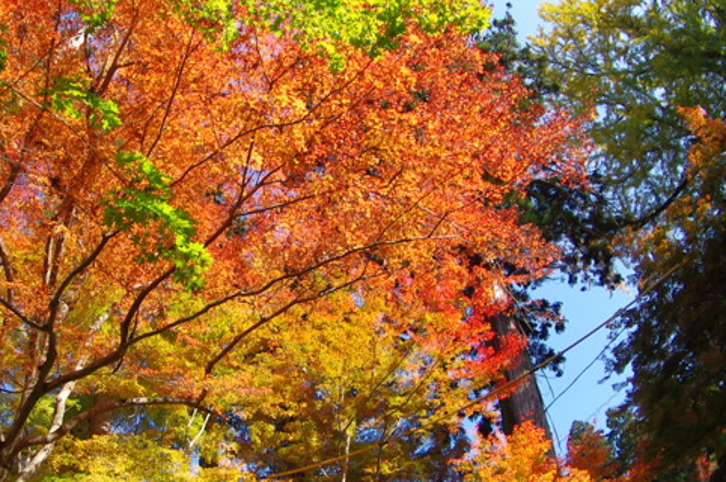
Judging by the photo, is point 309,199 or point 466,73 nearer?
point 309,199

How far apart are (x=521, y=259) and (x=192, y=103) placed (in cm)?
710

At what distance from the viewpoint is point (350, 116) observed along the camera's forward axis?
8.56 meters

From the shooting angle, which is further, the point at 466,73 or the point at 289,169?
the point at 466,73

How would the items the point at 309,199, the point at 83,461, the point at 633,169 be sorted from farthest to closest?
the point at 633,169
the point at 83,461
the point at 309,199

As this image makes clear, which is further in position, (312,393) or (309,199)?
(312,393)

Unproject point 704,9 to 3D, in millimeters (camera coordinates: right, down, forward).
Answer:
(5326, -3609, 16526)

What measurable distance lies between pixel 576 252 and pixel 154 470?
9.39 m

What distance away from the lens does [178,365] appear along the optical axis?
33.9ft

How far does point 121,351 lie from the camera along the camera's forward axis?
6506 millimetres

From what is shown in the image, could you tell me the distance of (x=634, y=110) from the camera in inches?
664

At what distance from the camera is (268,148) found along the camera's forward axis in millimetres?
8000

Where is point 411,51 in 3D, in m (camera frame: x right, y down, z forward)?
(0.51, -2.03, 11.06)

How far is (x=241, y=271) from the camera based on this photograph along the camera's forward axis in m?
9.45

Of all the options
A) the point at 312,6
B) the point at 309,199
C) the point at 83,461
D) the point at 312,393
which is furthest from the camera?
the point at 312,393

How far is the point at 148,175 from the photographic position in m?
6.06

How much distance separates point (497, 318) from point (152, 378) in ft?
22.3

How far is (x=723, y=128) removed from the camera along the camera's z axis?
43.7ft

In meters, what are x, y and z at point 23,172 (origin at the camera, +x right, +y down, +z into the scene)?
(-2.78, -0.56, 8.05)

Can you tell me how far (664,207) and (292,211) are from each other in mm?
8003

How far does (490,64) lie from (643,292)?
5.57 m

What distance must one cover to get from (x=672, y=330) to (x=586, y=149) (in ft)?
16.0

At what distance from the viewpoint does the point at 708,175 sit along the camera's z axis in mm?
13189
